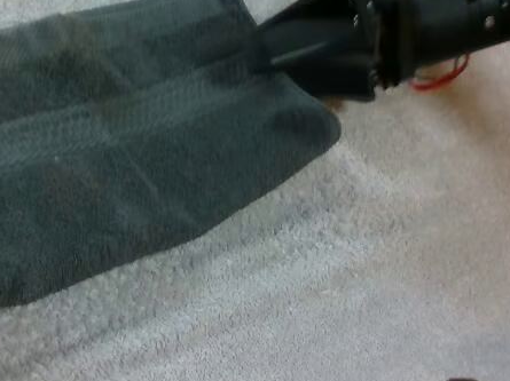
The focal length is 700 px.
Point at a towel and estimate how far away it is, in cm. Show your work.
Pixel: (65, 197)
Edge pixels: (18, 25), (126, 262)
Apparent size = sqrt((126 - 18)^2 + (262 - 25)^2) = 260 px
True size ≈ 14.5 cm
Distance from the camera = focal length * true size / apparent size = 700 * 14.5 / 260 = 39.0 cm
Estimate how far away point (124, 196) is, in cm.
38.9
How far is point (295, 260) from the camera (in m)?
0.437
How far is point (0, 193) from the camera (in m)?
0.356
